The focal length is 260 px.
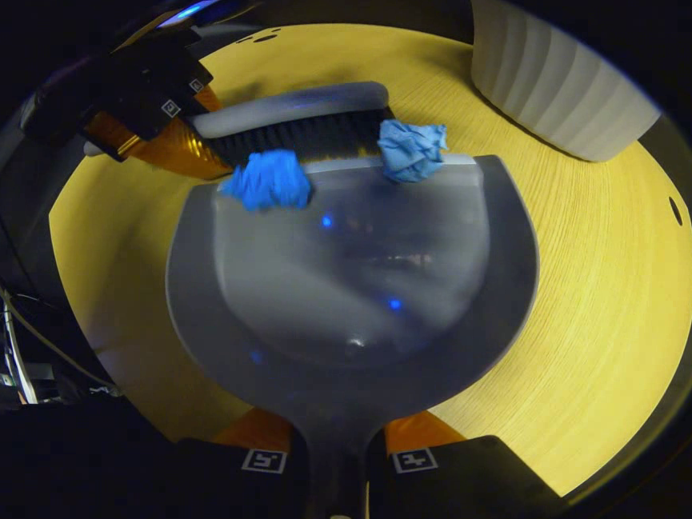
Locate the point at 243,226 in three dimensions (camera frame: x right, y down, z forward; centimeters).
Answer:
(-6.6, -2.5, 15.5)

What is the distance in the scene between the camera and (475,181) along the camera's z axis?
142mm

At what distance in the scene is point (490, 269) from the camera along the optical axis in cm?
13.0

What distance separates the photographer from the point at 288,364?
5.16 inches

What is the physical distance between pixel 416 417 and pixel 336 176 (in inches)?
5.98

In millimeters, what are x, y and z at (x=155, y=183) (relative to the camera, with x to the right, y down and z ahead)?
(-206, -100, 212)

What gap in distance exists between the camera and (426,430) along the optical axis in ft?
0.247

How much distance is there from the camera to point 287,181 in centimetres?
14.1

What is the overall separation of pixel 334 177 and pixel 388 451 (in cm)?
16.0

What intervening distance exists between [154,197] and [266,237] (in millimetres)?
173

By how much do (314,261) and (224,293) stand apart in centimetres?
6.2

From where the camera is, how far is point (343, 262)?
0.478 feet

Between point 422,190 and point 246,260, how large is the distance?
0.118 meters

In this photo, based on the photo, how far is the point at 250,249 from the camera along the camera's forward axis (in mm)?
152

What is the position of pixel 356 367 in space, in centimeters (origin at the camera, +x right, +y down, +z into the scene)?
(0.6, 6.9, 13.2)

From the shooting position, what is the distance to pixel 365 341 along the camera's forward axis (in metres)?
0.136

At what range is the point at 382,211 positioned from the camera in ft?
0.481

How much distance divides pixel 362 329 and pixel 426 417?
0.216 feet
